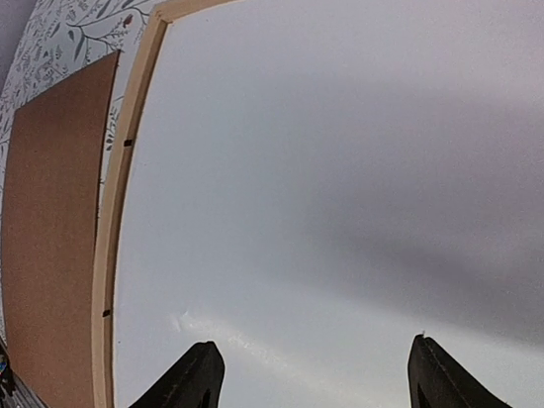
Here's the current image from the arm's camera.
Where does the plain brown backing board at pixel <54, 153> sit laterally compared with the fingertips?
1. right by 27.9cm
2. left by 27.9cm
2

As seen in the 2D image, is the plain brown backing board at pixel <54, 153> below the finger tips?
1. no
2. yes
1

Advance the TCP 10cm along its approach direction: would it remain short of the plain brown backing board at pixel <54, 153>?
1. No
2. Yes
2

